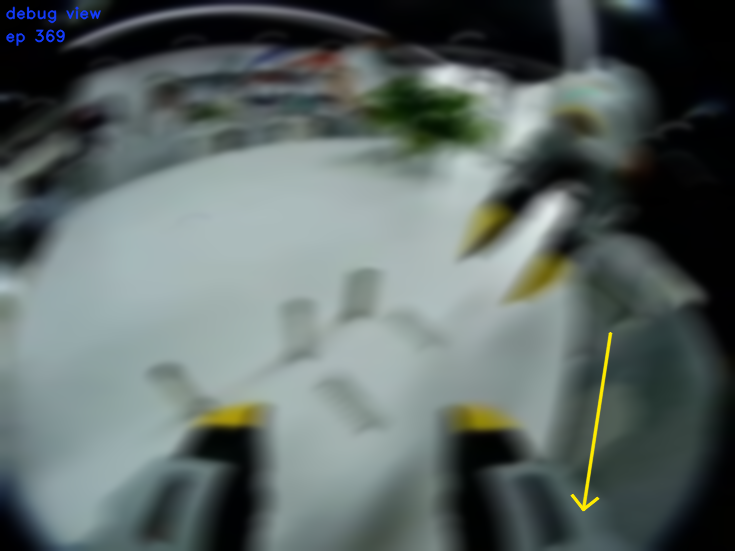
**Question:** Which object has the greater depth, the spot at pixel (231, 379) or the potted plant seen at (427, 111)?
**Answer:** the potted plant seen at (427, 111)

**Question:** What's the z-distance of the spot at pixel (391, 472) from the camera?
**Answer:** 0.131m

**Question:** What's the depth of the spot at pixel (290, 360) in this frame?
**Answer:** 0.193m

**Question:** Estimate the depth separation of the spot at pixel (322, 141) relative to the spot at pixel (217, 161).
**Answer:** 0.405m

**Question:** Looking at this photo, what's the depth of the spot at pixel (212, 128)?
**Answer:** 2.285m

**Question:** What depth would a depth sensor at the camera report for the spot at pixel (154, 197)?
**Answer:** 0.451m

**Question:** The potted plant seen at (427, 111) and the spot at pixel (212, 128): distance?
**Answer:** 2.974m

